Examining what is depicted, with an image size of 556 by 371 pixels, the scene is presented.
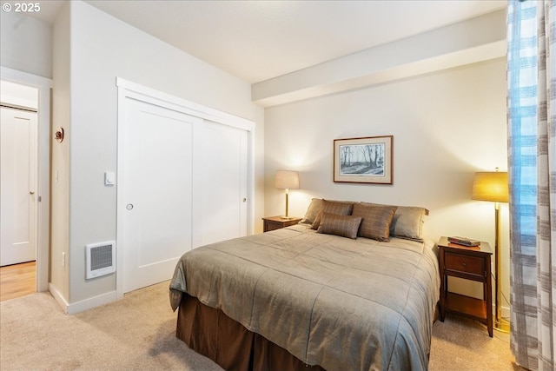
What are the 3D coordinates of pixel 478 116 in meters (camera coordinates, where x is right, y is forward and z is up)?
(2.02, 2.44, 0.69)

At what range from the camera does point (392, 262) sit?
1710mm

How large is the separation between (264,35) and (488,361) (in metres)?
3.42

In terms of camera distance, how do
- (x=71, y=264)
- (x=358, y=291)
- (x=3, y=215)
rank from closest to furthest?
(x=358, y=291), (x=71, y=264), (x=3, y=215)

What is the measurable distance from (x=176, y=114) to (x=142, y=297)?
213 centimetres

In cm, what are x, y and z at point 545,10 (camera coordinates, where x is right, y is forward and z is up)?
(154, 140, 101)

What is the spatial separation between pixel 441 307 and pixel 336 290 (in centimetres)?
163

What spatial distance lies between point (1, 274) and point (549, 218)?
17.7ft

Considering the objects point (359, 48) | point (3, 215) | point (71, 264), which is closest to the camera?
point (71, 264)

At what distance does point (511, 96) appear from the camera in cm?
175

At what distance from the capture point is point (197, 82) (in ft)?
10.6

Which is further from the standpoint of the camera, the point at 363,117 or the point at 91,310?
the point at 363,117

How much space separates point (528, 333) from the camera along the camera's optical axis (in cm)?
160

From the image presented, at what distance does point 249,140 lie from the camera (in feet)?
13.3

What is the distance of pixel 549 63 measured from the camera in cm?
130

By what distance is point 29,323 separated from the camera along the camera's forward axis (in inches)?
79.4

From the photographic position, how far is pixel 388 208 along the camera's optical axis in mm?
2578

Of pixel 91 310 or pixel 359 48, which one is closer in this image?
pixel 91 310

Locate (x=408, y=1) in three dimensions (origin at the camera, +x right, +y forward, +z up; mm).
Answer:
(1129, 2092, 1590)

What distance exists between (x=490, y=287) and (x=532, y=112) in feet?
4.48

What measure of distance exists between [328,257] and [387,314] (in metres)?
0.76

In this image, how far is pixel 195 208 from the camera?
3.29 metres

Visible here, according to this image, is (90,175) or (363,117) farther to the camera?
(363,117)
